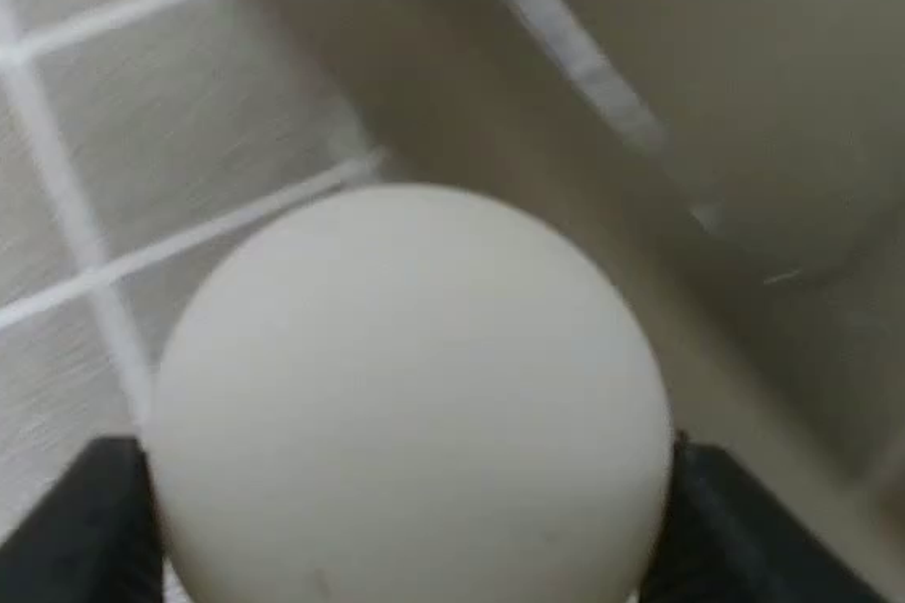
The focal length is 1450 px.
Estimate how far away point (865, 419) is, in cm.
26.5
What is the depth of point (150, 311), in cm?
23.9
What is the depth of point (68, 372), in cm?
23.4
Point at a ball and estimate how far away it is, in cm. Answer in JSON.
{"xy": [411, 424], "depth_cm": 10.1}
